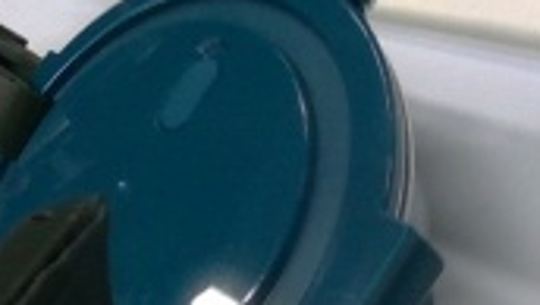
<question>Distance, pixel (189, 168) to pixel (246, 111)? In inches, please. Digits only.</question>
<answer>0.8</answer>
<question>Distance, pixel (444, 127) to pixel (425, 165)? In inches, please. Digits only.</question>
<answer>0.7</answer>
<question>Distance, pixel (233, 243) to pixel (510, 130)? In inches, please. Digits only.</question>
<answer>5.1</answer>
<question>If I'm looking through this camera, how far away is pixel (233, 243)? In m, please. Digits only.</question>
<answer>0.153</answer>
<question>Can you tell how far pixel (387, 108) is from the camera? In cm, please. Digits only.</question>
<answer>15.3</answer>
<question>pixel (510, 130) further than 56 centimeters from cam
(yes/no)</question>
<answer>No</answer>
